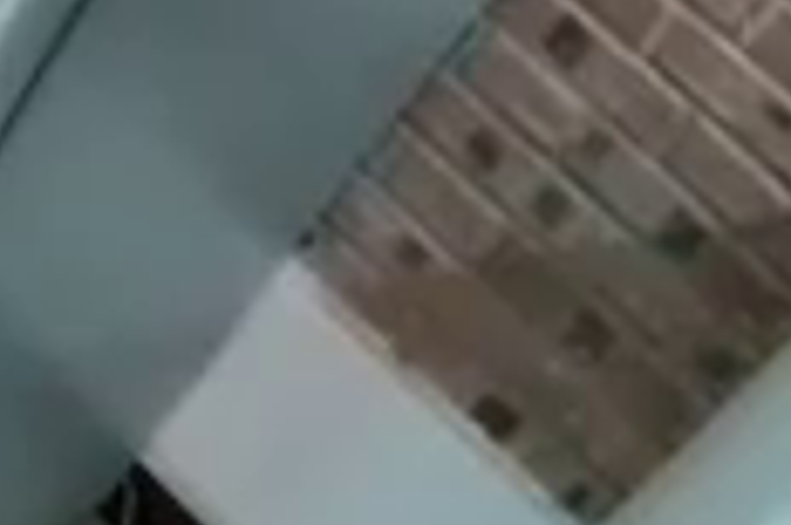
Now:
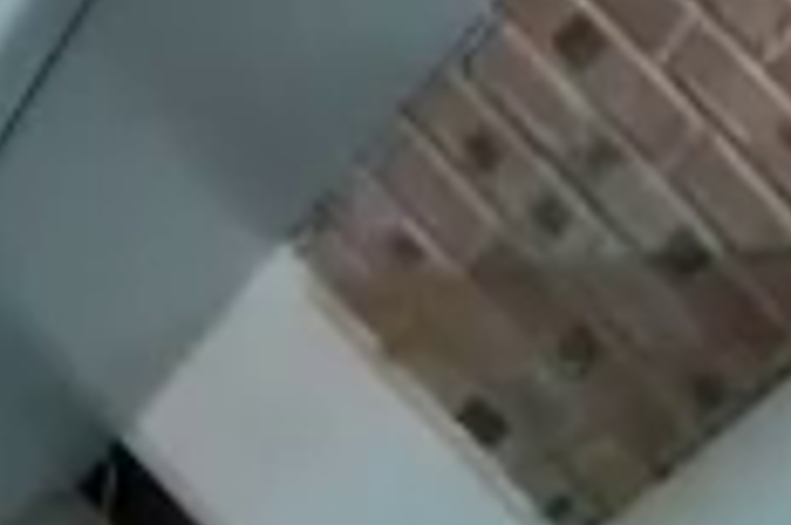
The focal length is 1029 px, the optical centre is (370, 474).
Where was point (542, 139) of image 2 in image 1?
[538, 135]
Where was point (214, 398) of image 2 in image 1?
[230, 413]
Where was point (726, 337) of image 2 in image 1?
[728, 309]
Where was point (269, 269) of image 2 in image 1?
[279, 279]
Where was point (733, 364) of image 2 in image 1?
[736, 336]
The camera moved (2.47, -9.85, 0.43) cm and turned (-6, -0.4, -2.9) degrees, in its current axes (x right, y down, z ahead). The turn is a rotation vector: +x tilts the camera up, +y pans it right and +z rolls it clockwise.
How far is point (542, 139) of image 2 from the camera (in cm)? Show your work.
Same point in image 1: (538, 135)
Lens distortion: too large to triangulate
Estimated depth ≈ 83.3 cm
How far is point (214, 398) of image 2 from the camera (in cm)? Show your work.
Same point in image 1: (230, 413)
Lens distortion: small
Corrected for the turn = (230, 413) rotated by (6, 0.4, 2.9) degrees = (242, 297)
Shift in y = 297 - 398 = -101 px
Pixels from centre = 297 - 474 = -177 px
Depth = (focal length * move down - pixels from centre * move ahead) / shift = (1029 * (-9.85) - (-177) * 0.43) / (-101) = (-10135.65 - (-76.11)) / (-101) = -10059.54 / (-101) = 99.6 cm
